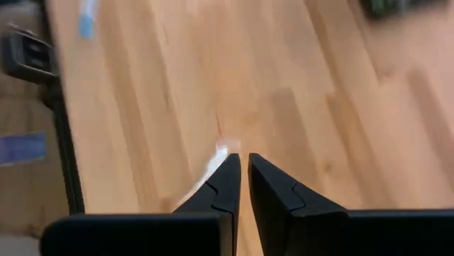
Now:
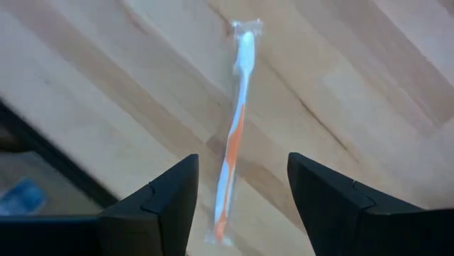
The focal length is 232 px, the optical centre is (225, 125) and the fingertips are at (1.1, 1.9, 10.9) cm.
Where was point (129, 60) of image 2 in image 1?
[149, 117]
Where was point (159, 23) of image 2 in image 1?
[180, 107]
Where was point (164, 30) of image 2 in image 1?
[180, 113]
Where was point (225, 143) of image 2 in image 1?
[171, 207]
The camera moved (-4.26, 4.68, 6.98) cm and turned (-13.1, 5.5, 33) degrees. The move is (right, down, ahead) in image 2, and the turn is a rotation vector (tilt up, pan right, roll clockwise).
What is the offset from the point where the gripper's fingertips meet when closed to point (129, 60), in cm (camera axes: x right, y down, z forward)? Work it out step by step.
Same point in image 1: (149, 117)
Lens distortion: small
Without the rotation = (149, 117) rotated by (13.1, -5.5, -33) degrees = (117, 116)
Disparity in y = 116 − 60 = 56 px
Pixels from centre = 116 − 125 = -9 px
Depth = (focal length × move down − pixels from centre × move ahead) ÷ disparity = (232 × 4.68 − (-9) × 6.98) ÷ 56 = (1085.76 − (-62.82)) ÷ 56 = 1148.58 ÷ 56 = 20.5 cm
Right of the camera = (x − centre x) × depth ÷ focal length = (129 − 225) × 20.5 ÷ 232 = -8.5 cm
Down from the camera = (y − centre y) × depth ÷ focal length = (60 − 125) × 20.5 ÷ 232 = -5.7 cm
Offset = (right, down, depth) − fingertips = (-8.5, -5.7, 20.5) − (1.1, 1.9, 10.9) = (-9.6, -7.6, 9.6) cm
Between the fingers? no
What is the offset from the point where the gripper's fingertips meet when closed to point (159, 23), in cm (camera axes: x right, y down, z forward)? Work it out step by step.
Same point in image 1: (180, 107)
Lens distortion: small
Without the rotation = (180, 107) rotated by (13.1, -5.5, -33) degrees = (138, 90)
Disparity in y = 90 − 23 = 67 px
Pixels from centre = 90 − 125 = -35 px
Depth = (focal length × move down − pixels from centre × move ahead) ÷ disparity = (232 × 4.68 − (-35) × 6.98) ÷ 67 = (1085.76 − (-244.3)) ÷ 67 = 1330.06 ÷ 67 = 19.9 cm
Right of the camera = (x − centre x) × depth ÷ focal length = (159 − 225) × 19.9 ÷ 232 = -5.7 cm
Down from the camera = (y − centre y) × depth ÷ focal length = (23 − 125) × 19.9 ÷ 232 = -8.7 cm
Offset = (right, down, depth) − fingertips = (-5.7, -8.7, 19.9) − (1.1, 1.9, 10.9) = (-6.8, -10.6, 9.0) cm
Between the fingers? no
